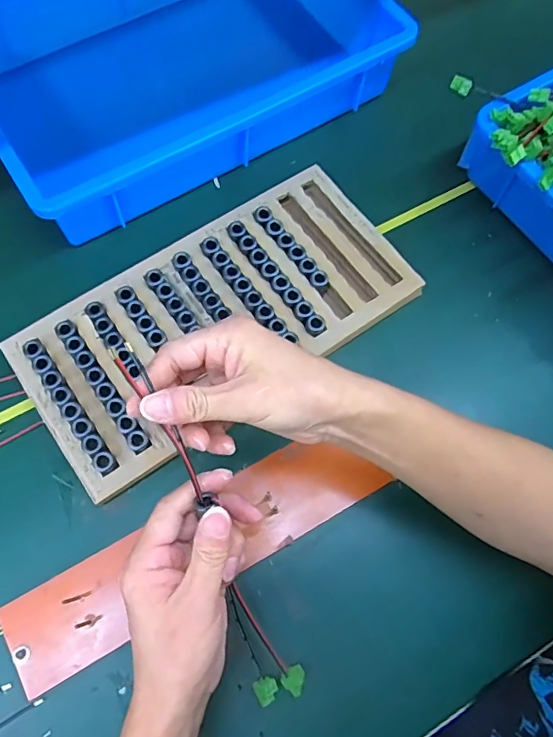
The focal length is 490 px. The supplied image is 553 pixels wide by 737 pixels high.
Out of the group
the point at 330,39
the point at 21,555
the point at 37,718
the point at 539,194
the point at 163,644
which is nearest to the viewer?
the point at 163,644

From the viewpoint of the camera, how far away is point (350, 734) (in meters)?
0.367

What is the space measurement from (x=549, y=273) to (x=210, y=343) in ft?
1.241

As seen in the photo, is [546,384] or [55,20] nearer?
[546,384]

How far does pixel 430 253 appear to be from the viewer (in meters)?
0.513

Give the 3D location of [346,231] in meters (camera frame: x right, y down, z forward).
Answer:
(0.069, -0.136, 0.499)

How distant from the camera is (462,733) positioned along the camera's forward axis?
36.2 centimetres

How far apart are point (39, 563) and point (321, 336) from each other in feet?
1.009

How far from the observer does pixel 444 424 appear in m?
0.329

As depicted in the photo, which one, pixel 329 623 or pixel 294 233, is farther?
pixel 294 233

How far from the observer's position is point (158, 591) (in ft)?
0.976

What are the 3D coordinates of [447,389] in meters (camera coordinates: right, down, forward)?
(0.174, 0.022, 0.511)

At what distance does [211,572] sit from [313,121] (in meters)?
0.468

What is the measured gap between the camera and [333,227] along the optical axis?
0.498 metres

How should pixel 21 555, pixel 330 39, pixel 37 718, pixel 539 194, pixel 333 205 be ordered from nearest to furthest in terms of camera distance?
pixel 37 718 < pixel 21 555 < pixel 539 194 < pixel 333 205 < pixel 330 39

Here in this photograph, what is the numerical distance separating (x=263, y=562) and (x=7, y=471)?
0.236 m

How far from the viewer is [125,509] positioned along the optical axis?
414 millimetres

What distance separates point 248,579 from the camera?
39.4 cm

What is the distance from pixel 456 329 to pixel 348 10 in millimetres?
374

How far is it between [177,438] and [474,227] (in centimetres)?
39.0

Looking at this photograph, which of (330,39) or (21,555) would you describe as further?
(330,39)

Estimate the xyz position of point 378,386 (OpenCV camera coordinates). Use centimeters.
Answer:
(6.5, 1.2, 31.7)

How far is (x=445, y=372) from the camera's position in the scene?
51.1 centimetres
